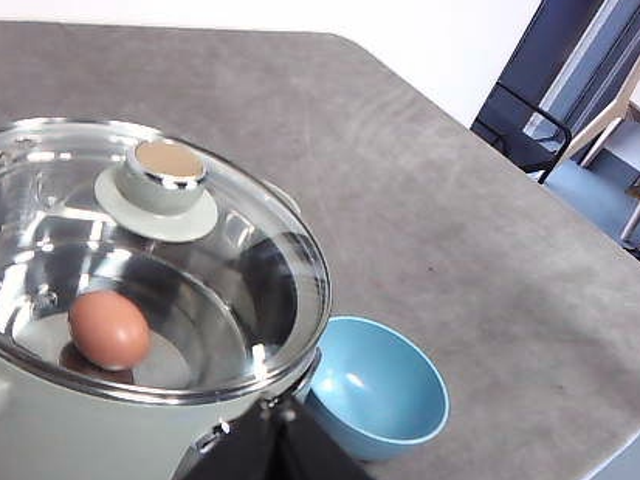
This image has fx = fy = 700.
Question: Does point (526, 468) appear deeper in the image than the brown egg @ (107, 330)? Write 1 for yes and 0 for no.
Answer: 1

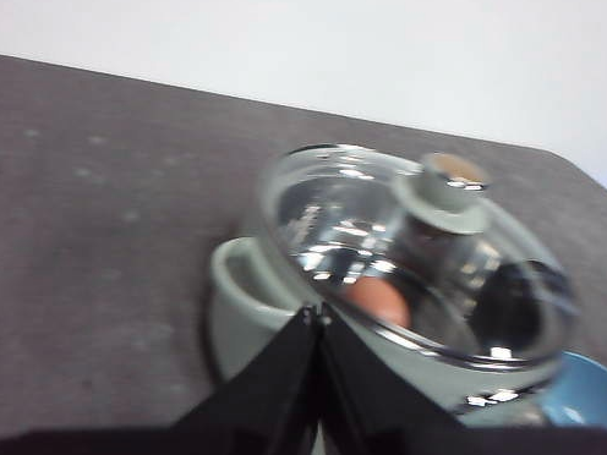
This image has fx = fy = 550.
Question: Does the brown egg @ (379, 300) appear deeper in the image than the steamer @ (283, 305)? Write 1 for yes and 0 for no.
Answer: 1

